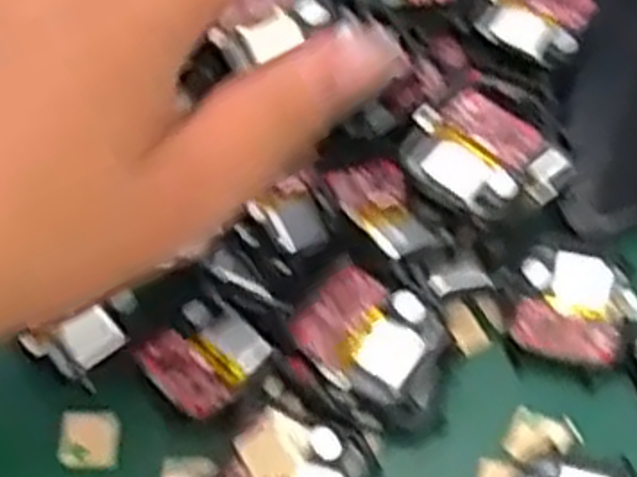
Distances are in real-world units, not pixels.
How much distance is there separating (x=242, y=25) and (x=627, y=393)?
0.550 feet

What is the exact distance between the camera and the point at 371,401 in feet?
1.111

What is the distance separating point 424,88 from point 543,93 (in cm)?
4.3

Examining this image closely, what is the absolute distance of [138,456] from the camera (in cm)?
36.0

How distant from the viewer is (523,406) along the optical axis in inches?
14.23

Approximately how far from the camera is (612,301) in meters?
0.366

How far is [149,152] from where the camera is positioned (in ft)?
0.901

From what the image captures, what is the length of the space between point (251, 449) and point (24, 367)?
7.7 cm

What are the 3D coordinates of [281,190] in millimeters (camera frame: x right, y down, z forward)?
(-11, -15, 367)

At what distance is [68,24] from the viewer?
0.260m

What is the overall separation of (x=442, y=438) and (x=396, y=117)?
0.337ft

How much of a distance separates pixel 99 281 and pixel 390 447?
11.5 cm

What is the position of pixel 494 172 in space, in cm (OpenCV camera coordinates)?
(5.5, -2.1, 35.9)

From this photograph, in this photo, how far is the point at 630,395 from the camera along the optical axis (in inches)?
14.12

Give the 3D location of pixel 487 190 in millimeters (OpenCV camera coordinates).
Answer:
(53, -15, 359)

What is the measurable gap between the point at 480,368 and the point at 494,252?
0.123 feet

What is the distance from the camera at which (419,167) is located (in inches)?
14.57

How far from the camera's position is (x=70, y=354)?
0.369 m
